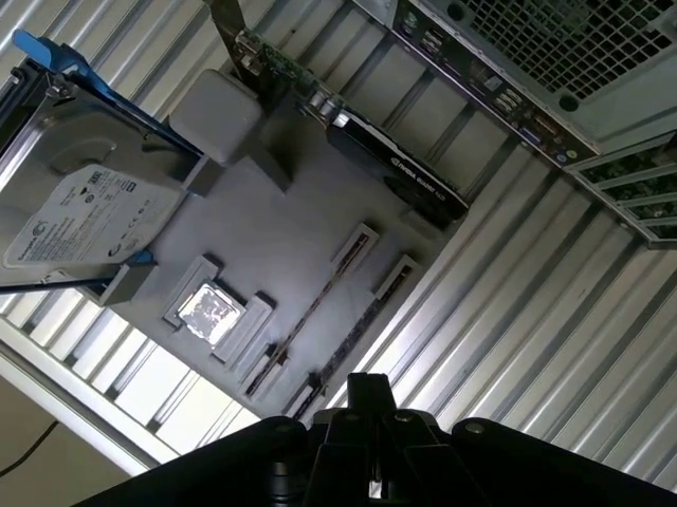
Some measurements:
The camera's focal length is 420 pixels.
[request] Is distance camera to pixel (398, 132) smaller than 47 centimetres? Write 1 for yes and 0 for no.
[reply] 1
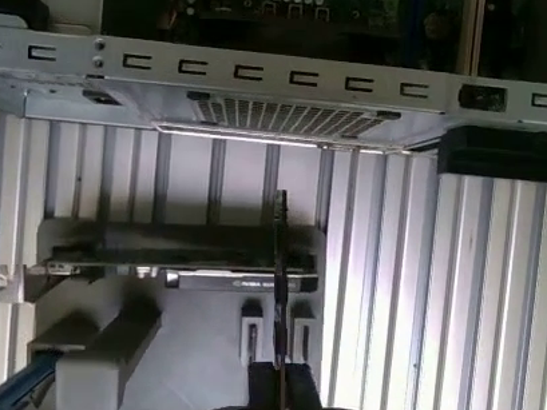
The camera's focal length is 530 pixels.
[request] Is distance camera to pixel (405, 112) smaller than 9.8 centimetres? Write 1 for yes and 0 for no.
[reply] 0
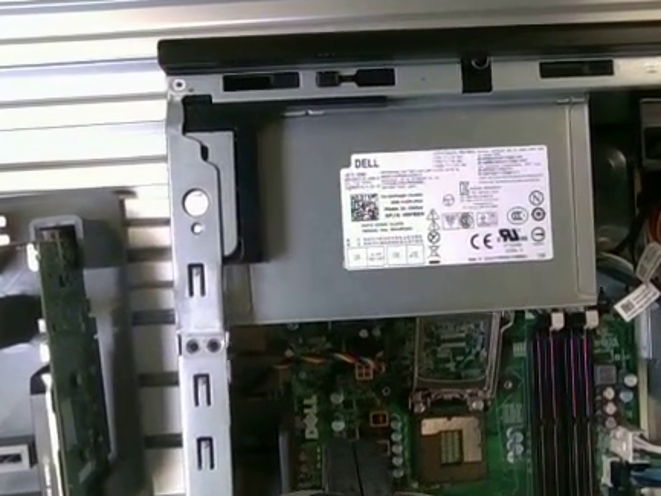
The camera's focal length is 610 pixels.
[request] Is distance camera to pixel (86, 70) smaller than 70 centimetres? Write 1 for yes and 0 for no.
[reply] 1
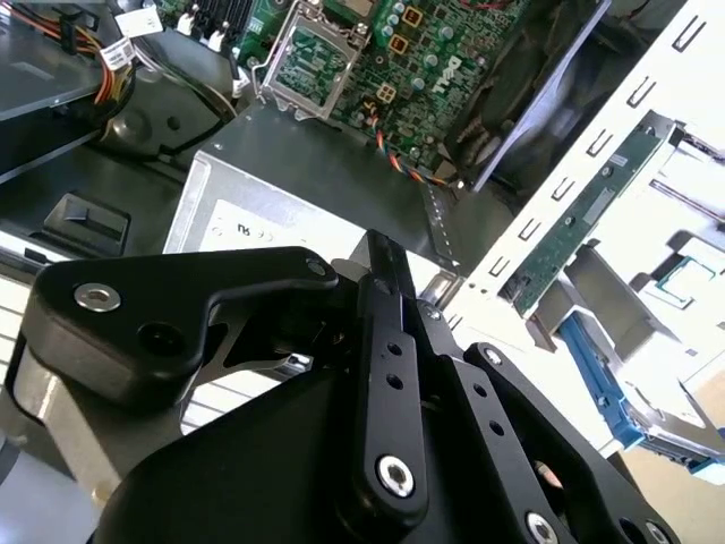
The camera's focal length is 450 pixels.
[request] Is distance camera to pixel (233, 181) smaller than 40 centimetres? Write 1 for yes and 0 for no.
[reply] 1
